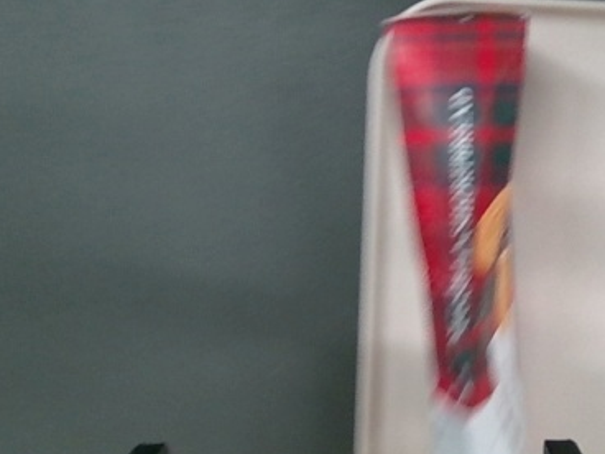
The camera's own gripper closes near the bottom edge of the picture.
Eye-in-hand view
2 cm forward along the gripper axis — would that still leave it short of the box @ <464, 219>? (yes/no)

Yes.

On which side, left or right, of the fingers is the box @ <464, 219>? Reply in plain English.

The box @ <464, 219> lies to the gripper's right.

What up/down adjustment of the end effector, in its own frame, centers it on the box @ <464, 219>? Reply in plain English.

The up/down offset of the box @ <464, 219> from the tool axis, in the tool frame, is 5.3 cm up.

